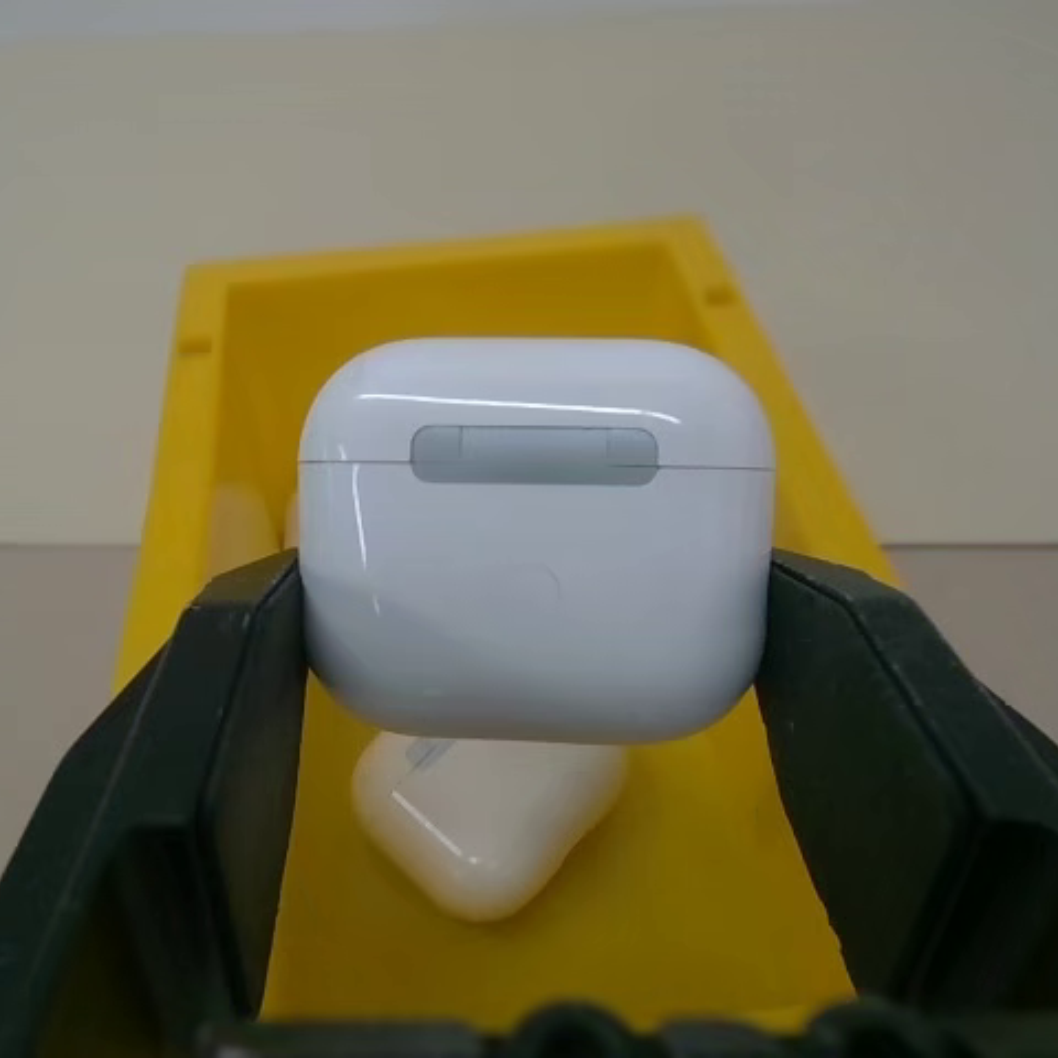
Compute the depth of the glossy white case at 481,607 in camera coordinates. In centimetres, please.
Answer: Roughly 8.9 centimetres
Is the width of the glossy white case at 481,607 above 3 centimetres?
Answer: Yes
